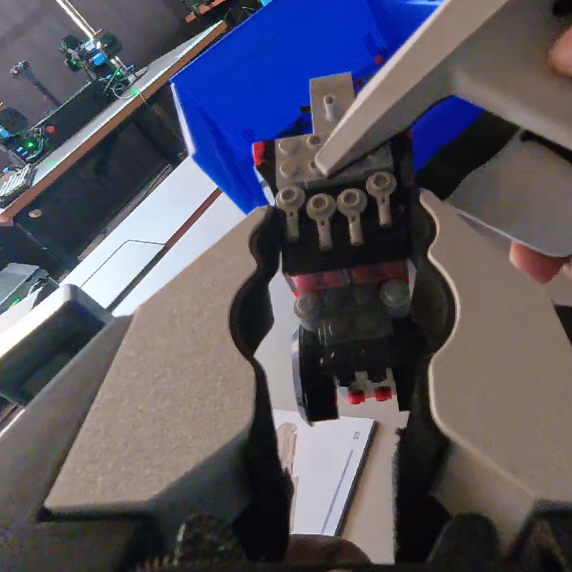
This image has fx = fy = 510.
When you look at this picture and think about how far things are from the camera, which would you say is nearer, the point at (52, 164) or the lego model at (342, 243)?

the lego model at (342, 243)

how far away is the lego model at (342, 243) from the point at (416, 51)
Answer in centimeters. A rough figure will do. Say it as you would aloud.

five centimetres

Camera distance of the point at (388, 215)? Answer in centimeters. A rough figure will do. Say it as you would aloud.

thirteen centimetres

What is the depth value of the point at (407, 370)? Answer in centimeters. A rough figure will do. Say it as you would aloud.

thirteen centimetres

What distance is the point at (416, 51) from the camera at? Answer in centimeters. A rough figure will do. Say it as you would aloud.

twelve centimetres

Taking depth into account, what's the distance between the point at (407, 370) and the point at (16, 88)? Answer in centimeters. A rough figure will do. Say it as you would aloud.

three hundred ninety centimetres

